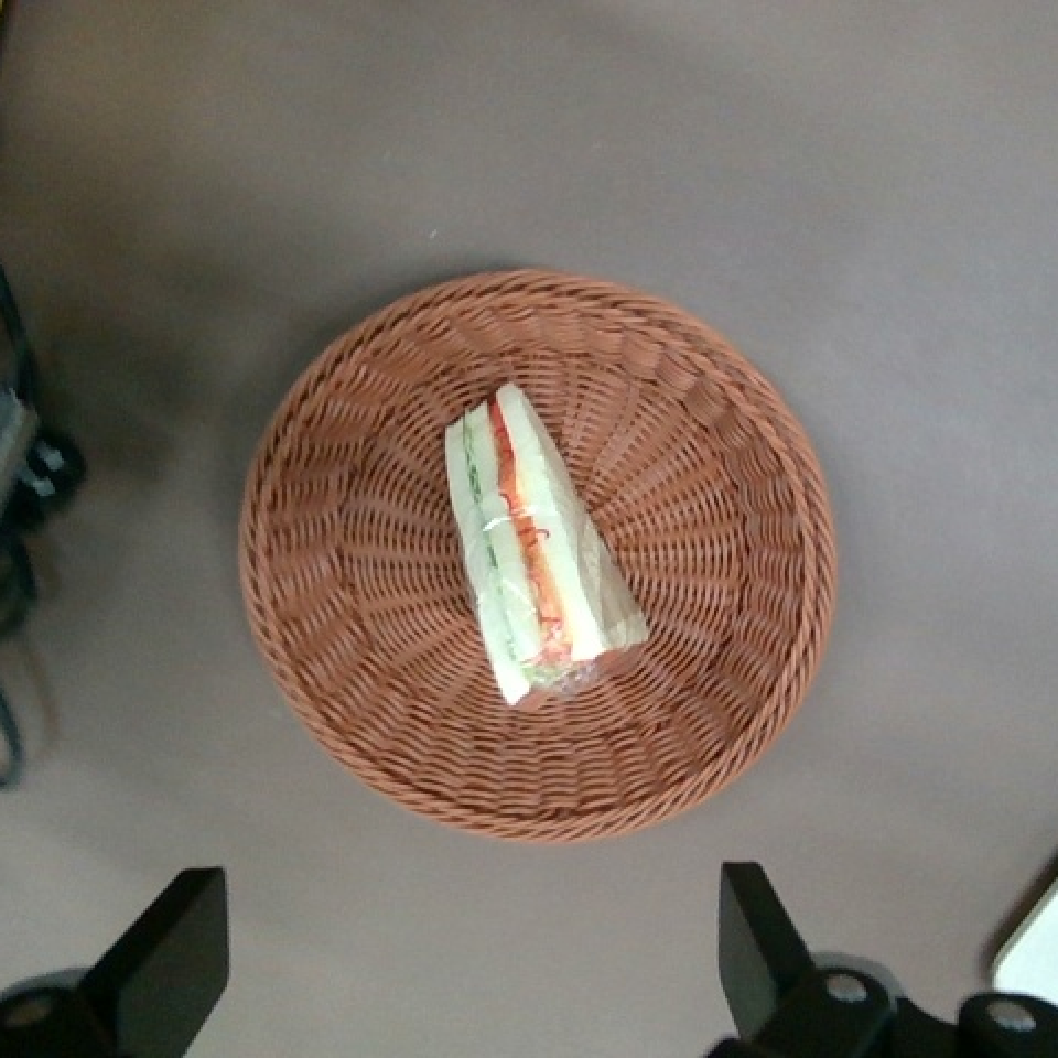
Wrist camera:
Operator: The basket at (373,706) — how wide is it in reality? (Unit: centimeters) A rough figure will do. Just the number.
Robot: 29
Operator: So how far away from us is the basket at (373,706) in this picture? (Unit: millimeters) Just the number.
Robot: 468
